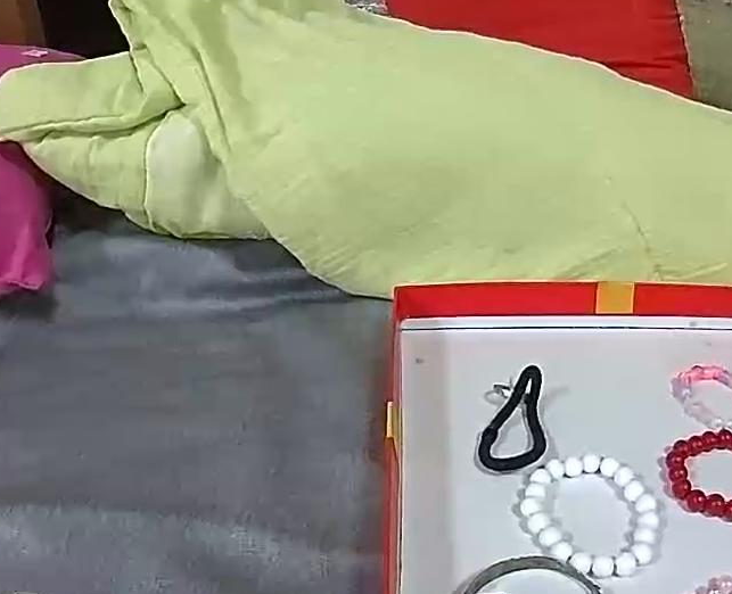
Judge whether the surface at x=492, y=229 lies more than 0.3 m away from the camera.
yes
